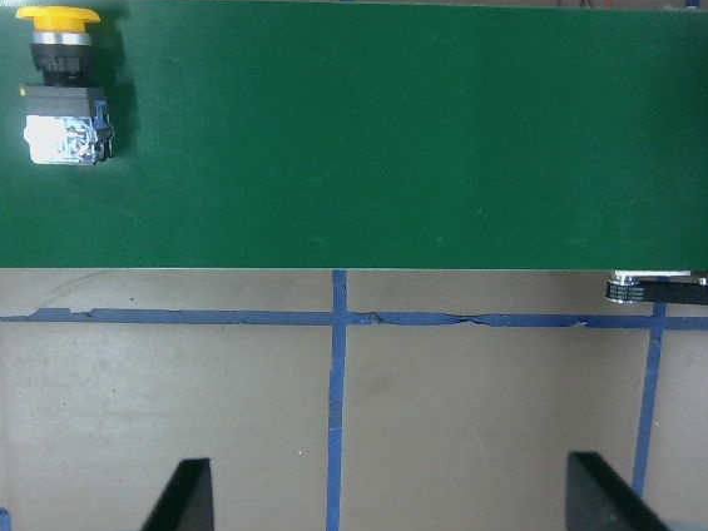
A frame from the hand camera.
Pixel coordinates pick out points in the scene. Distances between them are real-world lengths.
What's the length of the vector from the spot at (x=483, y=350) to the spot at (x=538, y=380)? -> approx. 4.9cm
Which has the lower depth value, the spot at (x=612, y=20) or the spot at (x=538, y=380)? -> the spot at (x=612, y=20)
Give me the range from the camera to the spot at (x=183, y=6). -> approx. 31.4cm
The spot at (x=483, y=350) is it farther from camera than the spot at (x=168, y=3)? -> yes
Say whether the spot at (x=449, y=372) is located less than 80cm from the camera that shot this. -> yes
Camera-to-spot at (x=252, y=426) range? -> approx. 43.5cm
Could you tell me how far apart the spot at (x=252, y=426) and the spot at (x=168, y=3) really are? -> approx. 29.1cm
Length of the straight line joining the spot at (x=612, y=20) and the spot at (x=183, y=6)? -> approx. 23.9cm
